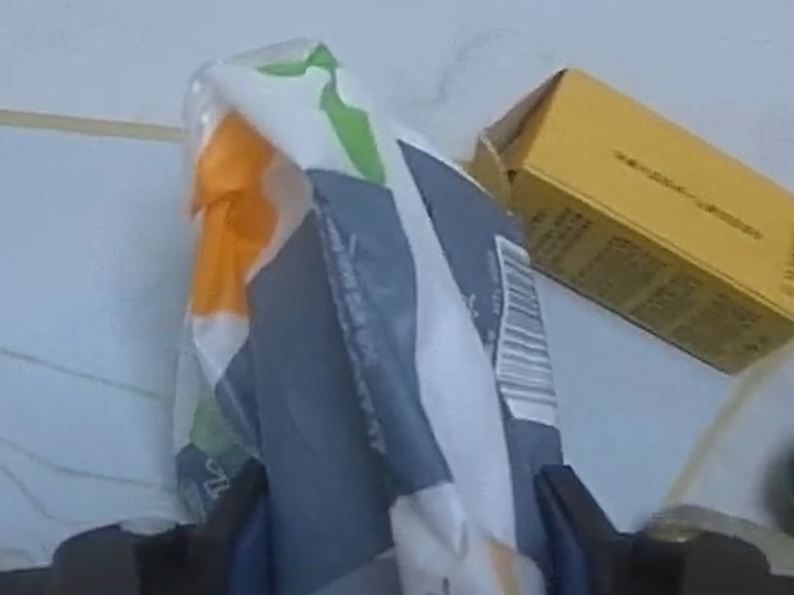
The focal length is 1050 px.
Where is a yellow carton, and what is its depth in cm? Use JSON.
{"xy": [639, 217], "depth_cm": 20.5}
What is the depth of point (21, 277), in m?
0.20
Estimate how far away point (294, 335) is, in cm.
13.2
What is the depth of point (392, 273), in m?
0.13
